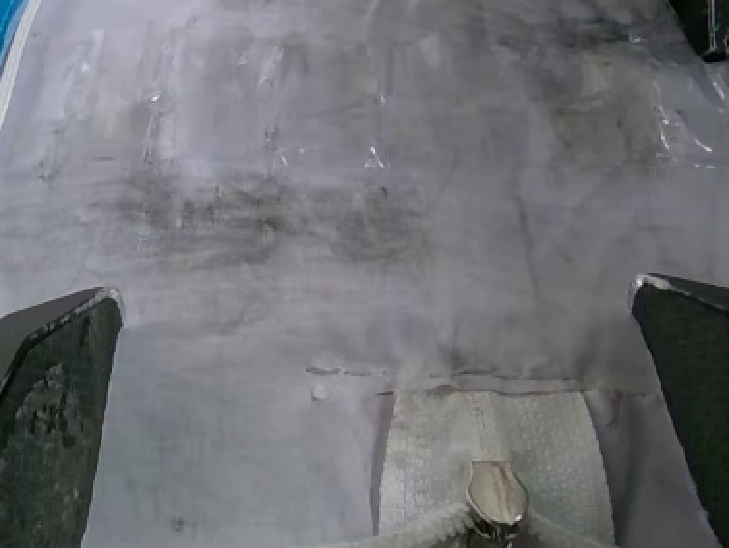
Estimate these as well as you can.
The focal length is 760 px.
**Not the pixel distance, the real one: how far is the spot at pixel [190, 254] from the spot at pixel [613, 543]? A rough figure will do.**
roughly 7 centimeters

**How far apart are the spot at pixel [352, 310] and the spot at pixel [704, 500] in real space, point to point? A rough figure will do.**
roughly 5 centimeters

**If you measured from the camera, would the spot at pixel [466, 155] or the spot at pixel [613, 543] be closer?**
the spot at pixel [613, 543]

